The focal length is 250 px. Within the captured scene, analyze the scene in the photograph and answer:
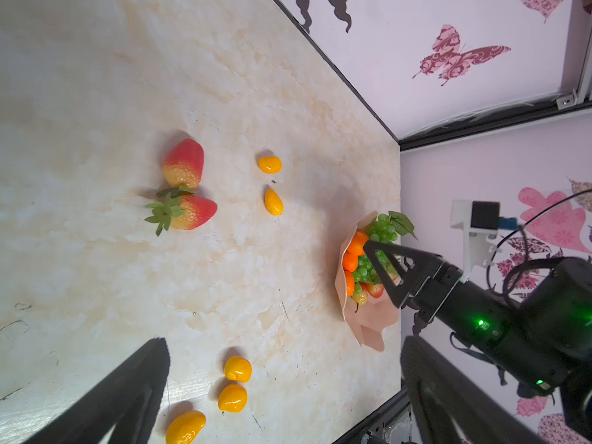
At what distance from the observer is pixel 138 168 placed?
24.0 centimetres

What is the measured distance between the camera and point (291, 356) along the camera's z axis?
1.313ft

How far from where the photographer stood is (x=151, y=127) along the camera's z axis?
0.25m

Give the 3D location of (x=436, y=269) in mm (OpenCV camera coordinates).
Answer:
(146, 46, 271)

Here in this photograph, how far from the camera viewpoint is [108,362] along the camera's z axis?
21.7cm

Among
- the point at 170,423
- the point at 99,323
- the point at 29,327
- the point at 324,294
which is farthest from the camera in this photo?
the point at 324,294

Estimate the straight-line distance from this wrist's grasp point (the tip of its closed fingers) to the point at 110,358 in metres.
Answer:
0.21

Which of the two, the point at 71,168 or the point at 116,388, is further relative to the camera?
the point at 71,168

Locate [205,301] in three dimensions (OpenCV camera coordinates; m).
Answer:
(-0.108, 0.087, 0.290)

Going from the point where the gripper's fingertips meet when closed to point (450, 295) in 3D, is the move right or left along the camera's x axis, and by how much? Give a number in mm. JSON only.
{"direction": "right", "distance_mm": 178}

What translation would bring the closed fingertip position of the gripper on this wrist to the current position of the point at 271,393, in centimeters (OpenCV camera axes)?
(-3.1, 18.3, 26.8)

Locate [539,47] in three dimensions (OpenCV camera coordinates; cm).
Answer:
(52.7, -35.5, 55.9)

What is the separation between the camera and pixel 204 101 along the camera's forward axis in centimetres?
30.0

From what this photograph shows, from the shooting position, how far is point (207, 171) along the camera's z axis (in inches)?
11.75

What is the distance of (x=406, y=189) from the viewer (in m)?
0.90

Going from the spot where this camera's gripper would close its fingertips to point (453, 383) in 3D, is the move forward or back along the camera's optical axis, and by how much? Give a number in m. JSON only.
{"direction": "back", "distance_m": 0.025}

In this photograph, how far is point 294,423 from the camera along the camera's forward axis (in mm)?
399

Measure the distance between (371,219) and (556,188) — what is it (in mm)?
539

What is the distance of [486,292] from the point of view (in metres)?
0.29

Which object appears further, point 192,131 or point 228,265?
point 228,265

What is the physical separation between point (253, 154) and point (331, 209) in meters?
0.21

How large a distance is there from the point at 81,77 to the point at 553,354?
491 millimetres

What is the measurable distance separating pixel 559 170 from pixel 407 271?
65.5 centimetres

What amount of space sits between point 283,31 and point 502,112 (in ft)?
2.31

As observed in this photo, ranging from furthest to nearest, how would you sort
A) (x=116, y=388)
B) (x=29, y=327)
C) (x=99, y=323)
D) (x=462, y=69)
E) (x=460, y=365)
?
(x=460, y=365) > (x=462, y=69) > (x=99, y=323) > (x=29, y=327) > (x=116, y=388)

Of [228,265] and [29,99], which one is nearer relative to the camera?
[29,99]

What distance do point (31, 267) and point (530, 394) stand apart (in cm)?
45.6
